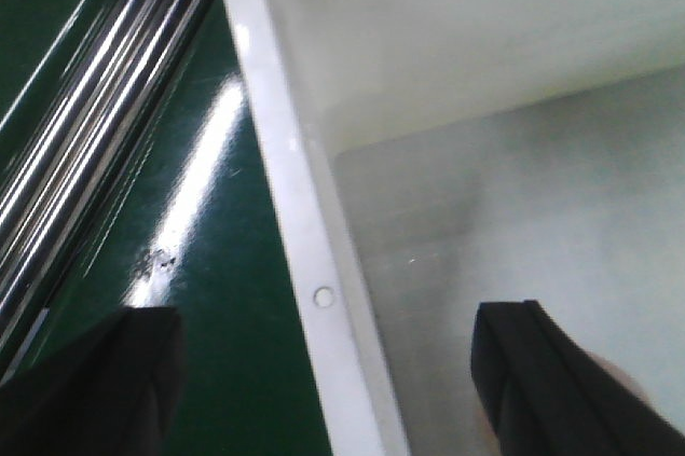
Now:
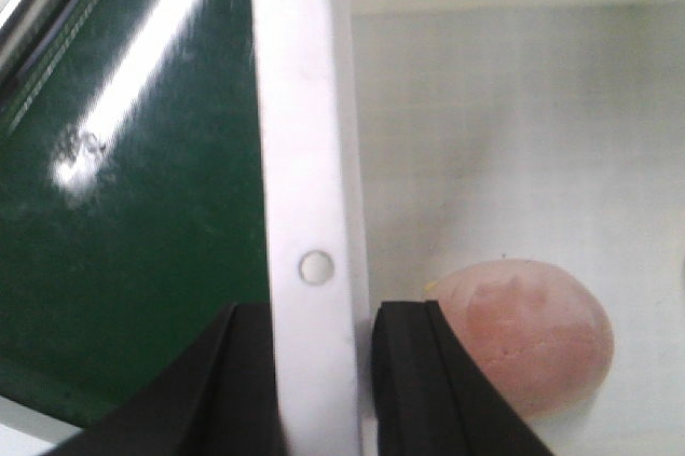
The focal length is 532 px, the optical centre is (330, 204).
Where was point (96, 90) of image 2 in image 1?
[162, 213]
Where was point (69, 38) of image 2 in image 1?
[135, 175]
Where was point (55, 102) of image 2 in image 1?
[129, 230]
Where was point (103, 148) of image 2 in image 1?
[172, 260]
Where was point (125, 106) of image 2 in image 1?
[187, 221]
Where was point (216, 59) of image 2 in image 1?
[258, 170]
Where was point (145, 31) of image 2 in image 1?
[196, 158]
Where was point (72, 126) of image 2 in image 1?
[145, 246]
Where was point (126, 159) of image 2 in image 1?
[193, 266]
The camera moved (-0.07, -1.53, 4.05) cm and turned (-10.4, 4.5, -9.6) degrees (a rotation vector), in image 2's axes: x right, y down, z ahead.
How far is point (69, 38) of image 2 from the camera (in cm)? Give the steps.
Same point in image 1: (135, 175)
Lens distortion: small
Without the rotation = (135, 175) rotated by (10.4, -4.5, 9.6) degrees = (95, 35)
Disparity in x = 95 - 69 = 26 px
Pixels from centre = 95 - 330 = -235 px
Depth = (focal length · move right - pixels from centre · move ahead) / disparity = (532 · (-0.07) - (-235) · 4.05) / 26 = (-37.24 - (-951.75)) / 26 = 914.51 / 26 = 35.2 cm
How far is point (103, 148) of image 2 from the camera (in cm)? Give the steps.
Same point in image 1: (172, 260)
Lens distortion: small
Without the rotation = (172, 260) rotated by (10.4, -4.5, 9.6) degrees = (126, 132)
Disparity in x = 126 - 103 = 23 px
Pixels from centre = 126 - 330 = -204 px
Depth = (focal length · move right - pixels from centre · move ahead) / disparity = (532 · (-0.07) - (-204) · 4.05) / 23 = (-37.24 - (-826.2)) / 23 = 788.96 / 23 = 34.3 cm
